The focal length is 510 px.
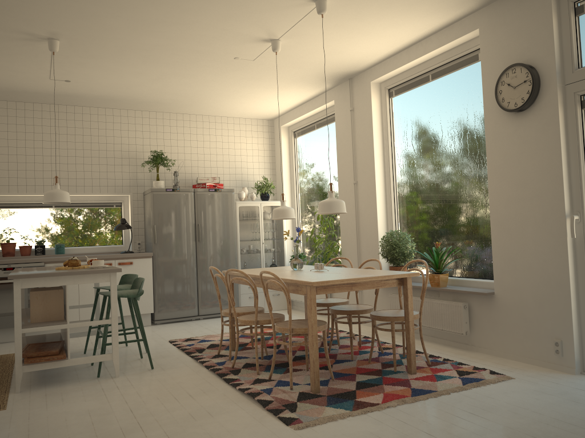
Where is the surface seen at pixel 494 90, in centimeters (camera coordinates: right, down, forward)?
(165, -102, 414)

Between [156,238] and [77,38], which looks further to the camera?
[156,238]

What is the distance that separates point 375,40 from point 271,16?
1153 millimetres

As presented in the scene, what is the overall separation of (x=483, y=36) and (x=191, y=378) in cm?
365

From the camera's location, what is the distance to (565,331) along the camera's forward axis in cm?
363

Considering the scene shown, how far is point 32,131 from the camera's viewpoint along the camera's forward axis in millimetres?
6404

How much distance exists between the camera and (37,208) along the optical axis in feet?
21.5

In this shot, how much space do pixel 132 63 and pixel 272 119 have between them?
9.91 ft

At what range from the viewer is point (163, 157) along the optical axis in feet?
23.4

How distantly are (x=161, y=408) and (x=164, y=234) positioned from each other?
11.8 feet

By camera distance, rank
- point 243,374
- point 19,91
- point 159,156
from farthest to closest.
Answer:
point 159,156
point 19,91
point 243,374

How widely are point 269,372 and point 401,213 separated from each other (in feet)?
7.95

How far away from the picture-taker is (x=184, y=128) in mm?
7297

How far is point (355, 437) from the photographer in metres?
2.64

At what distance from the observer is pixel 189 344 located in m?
5.13

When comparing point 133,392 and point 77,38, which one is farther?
point 77,38

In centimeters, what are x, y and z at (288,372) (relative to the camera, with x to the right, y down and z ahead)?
(-3, 121, 390)

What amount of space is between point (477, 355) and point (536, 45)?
8.19 feet

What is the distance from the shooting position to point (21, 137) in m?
6.35

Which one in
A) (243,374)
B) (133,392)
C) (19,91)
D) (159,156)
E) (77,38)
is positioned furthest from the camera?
(159,156)

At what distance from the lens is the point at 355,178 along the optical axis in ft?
19.4

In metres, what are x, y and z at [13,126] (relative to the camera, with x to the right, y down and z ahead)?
(-3.48, -1.11, 6.31)

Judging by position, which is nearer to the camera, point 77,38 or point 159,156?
point 77,38
